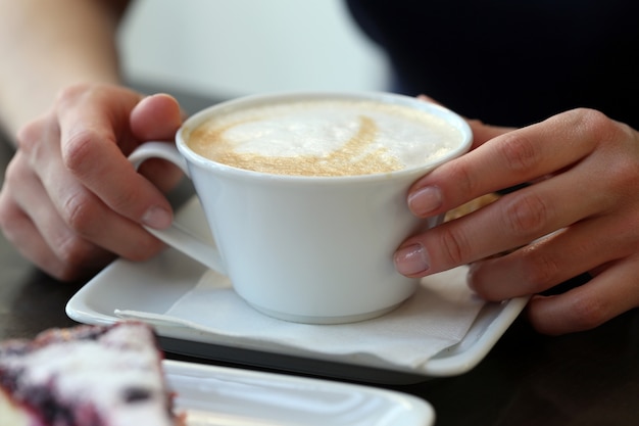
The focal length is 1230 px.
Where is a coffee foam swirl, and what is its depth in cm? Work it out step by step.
Pixel: (325, 137)
Opposite edges: (188, 139), (459, 137)
Size in pixels = √((459 - 188)² + (139 - 137)²) = 271 px
Real size ≈ 9.9 cm
Depth = focal length × real size / size in pixels = 1230 × 9.9 / 271 = 44.9 cm
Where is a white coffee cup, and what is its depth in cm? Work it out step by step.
Pixel: (304, 222)
Opposite edges: (130, 157), (433, 225)
Size in pixels = √((433 - 130)² + (225 - 157)²) = 311 px
Real size ≈ 10.5 cm
Depth = focal length × real size / size in pixels = 1230 × 10.5 / 311 = 41.5 cm
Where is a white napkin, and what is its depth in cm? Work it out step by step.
Pixel: (351, 340)
Opposite edges: (115, 313), (471, 325)
Size in pixels = √((471 - 115)² + (325 - 313)²) = 356 px
Real size ≈ 12.4 cm
Depth = focal length × real size / size in pixels = 1230 × 12.4 / 356 = 42.8 cm
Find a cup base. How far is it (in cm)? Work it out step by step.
Pixel: (320, 318)
Opposite edges: (248, 303), (395, 308)
Size in pixels = √((395 - 248)² + (308 - 303)²) = 147 px
Real size ≈ 5.1 cm
Depth = focal length × real size / size in pixels = 1230 × 5.1 / 147 = 42.7 cm
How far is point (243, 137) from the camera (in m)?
0.454
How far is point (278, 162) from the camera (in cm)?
42.3
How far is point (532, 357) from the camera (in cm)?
42.4
